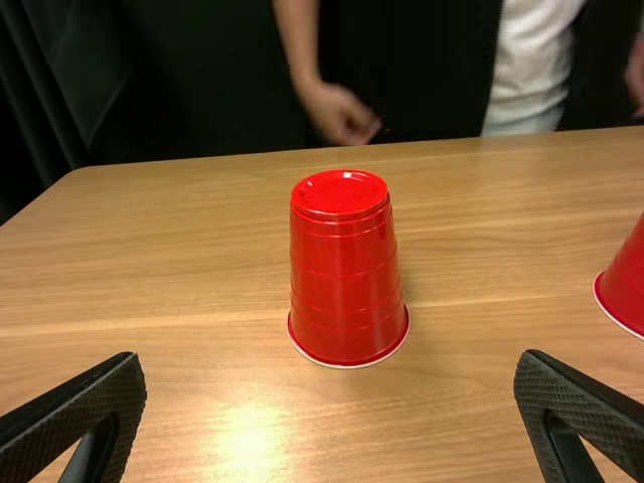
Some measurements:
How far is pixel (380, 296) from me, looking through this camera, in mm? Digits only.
257
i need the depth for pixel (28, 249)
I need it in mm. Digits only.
429
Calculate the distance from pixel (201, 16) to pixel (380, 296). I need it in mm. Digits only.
527
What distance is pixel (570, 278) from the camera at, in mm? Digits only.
330
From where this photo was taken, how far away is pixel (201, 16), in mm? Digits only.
571
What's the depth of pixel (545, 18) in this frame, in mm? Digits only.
546
